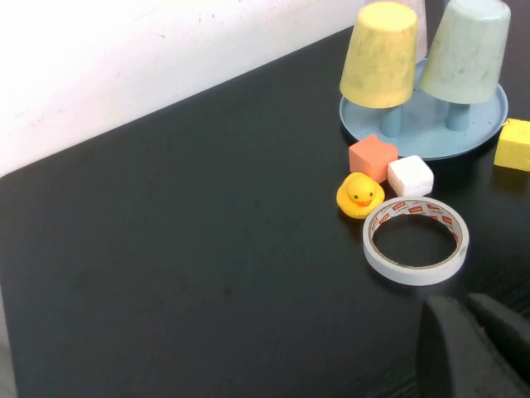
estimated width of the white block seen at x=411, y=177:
4.4 centimeters
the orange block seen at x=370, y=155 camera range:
52.1 centimeters
